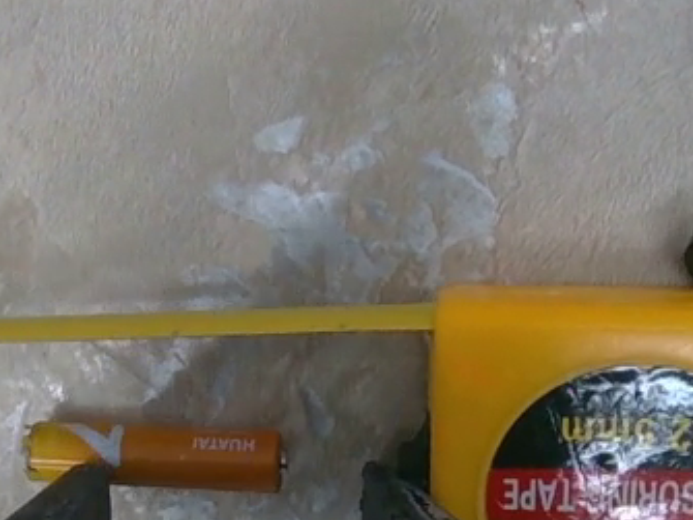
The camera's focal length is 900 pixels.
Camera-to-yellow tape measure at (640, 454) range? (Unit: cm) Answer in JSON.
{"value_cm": 12.7}
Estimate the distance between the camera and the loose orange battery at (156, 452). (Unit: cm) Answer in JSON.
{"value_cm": 14.6}
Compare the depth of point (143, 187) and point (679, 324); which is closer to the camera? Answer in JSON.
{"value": "point (679, 324)"}
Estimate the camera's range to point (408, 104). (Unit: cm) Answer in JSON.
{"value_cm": 14.3}
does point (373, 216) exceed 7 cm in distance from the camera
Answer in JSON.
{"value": true}
